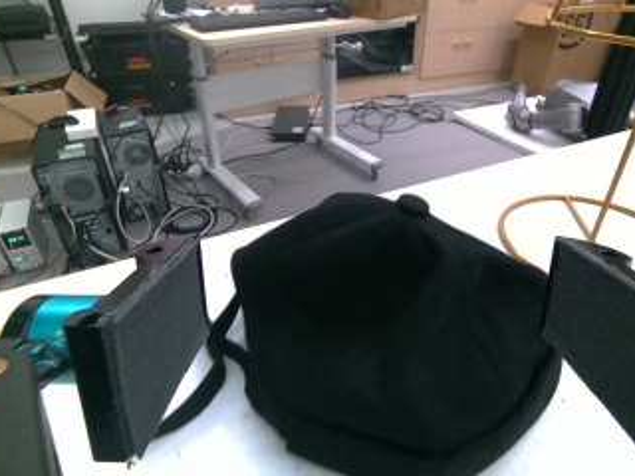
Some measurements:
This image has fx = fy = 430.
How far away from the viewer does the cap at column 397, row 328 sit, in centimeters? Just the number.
19.7

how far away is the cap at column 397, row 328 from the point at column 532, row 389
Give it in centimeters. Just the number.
7.9

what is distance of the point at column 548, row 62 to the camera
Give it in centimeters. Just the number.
256.3

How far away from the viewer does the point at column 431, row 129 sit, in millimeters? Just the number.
2307

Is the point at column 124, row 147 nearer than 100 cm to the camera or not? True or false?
False.

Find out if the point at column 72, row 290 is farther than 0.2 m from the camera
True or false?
True.

